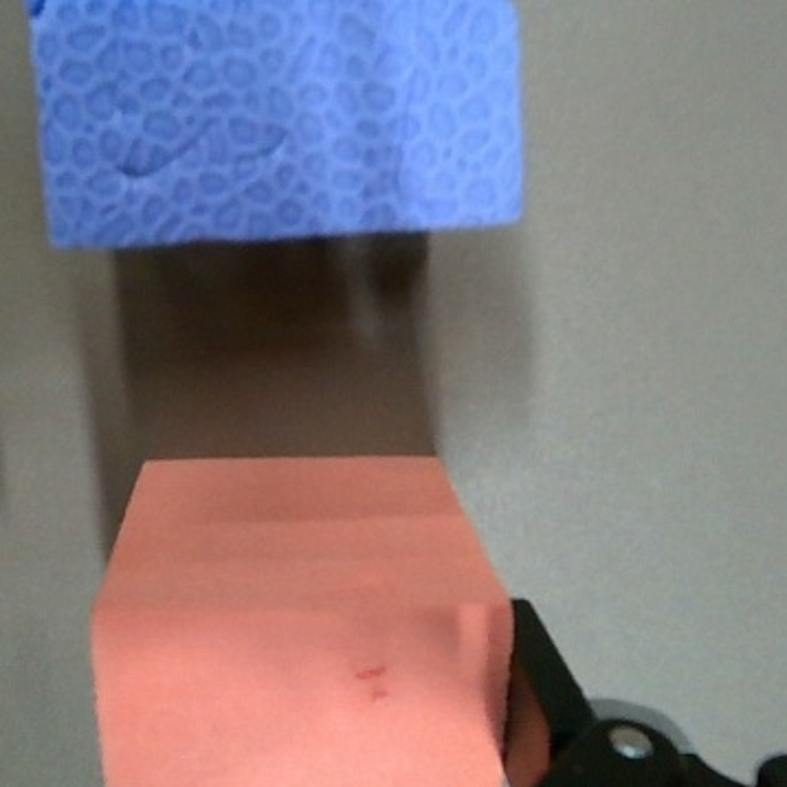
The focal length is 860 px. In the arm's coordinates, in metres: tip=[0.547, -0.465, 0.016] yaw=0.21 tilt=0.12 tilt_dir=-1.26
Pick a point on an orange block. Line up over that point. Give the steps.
Orange block: at (295, 664)
Where the gripper would land: (237, 641)
Error right in the picture ≈ 0.010 m
Error up in the picture ≈ 0.019 m (measured in the arm's xy plane; from this camera angle, the point appears below the landing spot)
Picture right, in the arm's axes = (cos(yaw), sin(yaw)) = (cos(0.21), sin(0.21)) = (0.978, 0.208)
Picture up, in the arm's axes = (-sin(yaw), cos(yaw)) = (-0.208, 0.978)
Move = error right · picture right + error up · picture up = 0.010 · (0.978, 0.208) + 0.019 · (-0.208, 0.978) = (0.006, 0.021) m
Goal = tip + move = (0.547, -0.465) + (0.006, 0.021) = (0.553, -0.444) m
Distance to move = √(0.006² + 0.021²) = 0.022 m
Lined up before moving (within 0.02 m)? 0.022 ≥ 0.02, so no
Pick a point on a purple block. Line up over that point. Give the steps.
Purple block: at (273, 3)
Where the gripper would land: (237, 641)
Error right in the picture ≈ 0.009 m
Error up in the picture ≈ 0.111 m
Picture right, in the arm's axes = (cos(yaw), sin(yaw)) = (cos(0.21), sin(0.21)) = (0.978, 0.208)
Picture up, in the arm's axes = (-sin(yaw), cos(yaw)) = (-0.208, 0.978)
Move = error right · picture right + error up · picture up = 0.009 · (0.978, 0.208) + 0.111 · (-0.208, 0.978) = (-0.014, 0.110) m
Goal = tip + move = (0.547, -0.465) + (-0.014, 0.110) = (0.533, -0.355) m
Distance to move = √((-0.014)² + 0.110²) = 0.111 m
Lined up before moving (within 0.02 m)? 0.111 ≥ 0.02, so no
